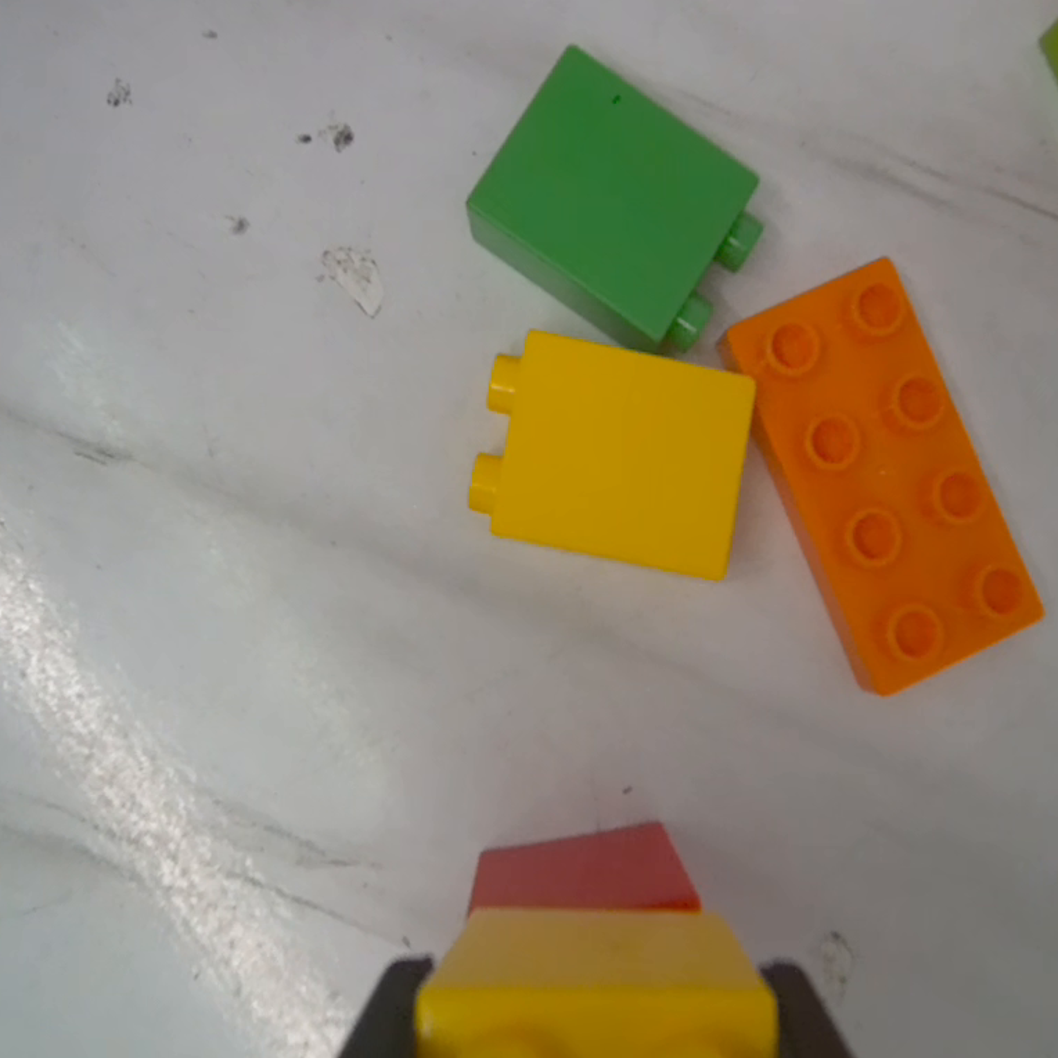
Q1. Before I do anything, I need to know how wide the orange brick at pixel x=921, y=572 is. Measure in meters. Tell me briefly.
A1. roughly 0.033 metres

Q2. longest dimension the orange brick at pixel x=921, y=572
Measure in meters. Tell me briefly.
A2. Around 0.063 metres, longest side.

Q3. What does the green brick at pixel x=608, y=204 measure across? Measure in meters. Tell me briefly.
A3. Maybe 0.038 metres.

